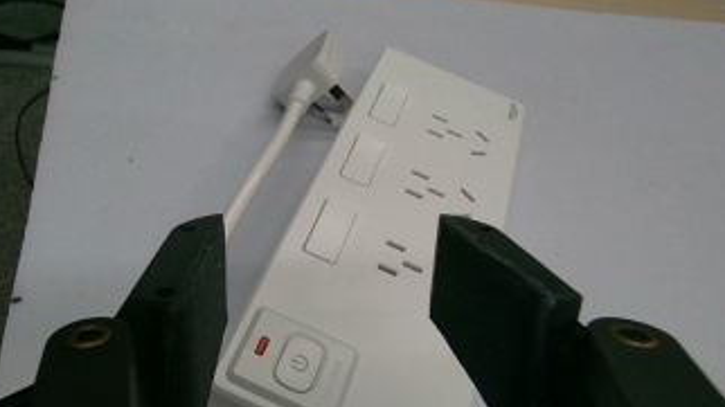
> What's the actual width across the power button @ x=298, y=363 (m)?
About 0.013 m.
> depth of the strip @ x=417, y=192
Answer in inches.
About 8.4 in.
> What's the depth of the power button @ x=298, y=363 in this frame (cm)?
About 16.0 cm.
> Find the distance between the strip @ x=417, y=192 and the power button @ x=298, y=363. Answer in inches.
About 3.9 in.
